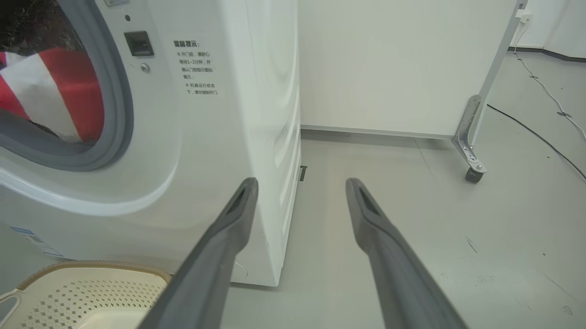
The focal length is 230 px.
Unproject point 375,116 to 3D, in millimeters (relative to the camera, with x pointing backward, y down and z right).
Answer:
(-783, -161, 290)

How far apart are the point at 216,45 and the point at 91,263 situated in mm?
410

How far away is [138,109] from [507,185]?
0.956 metres

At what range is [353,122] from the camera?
31.95 inches

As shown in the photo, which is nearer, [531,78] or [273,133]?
[273,133]

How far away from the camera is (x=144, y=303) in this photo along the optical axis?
40.3 centimetres

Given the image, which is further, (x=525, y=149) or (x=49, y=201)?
(x=525, y=149)

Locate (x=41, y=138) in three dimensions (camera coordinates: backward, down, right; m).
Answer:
(-0.324, -0.036, -0.379)

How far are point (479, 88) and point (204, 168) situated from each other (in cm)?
82.7

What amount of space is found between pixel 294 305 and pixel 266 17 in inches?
18.56

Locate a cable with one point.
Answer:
(543,139)

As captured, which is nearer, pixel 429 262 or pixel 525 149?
pixel 429 262

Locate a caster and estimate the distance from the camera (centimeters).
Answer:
[474,175], 67.9 centimeters

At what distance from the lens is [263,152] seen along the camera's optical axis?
0.910ft

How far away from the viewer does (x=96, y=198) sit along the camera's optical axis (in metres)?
0.346

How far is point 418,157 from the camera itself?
80.2cm

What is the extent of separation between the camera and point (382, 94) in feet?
2.400

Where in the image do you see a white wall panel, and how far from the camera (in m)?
(389, 68), 0.680 m

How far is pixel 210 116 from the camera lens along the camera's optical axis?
0.692 feet

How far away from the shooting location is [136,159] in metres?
0.284
